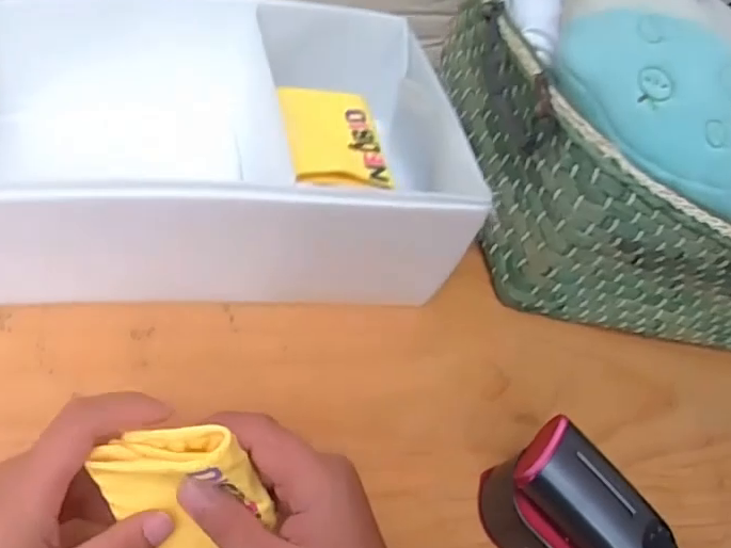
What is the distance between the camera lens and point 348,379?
438 mm

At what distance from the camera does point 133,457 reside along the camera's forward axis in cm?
27.1

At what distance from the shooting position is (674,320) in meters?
0.527

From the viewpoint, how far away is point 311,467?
28.8cm

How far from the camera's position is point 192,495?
0.284m

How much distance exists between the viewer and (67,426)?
256 mm

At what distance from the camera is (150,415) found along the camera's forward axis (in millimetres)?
284
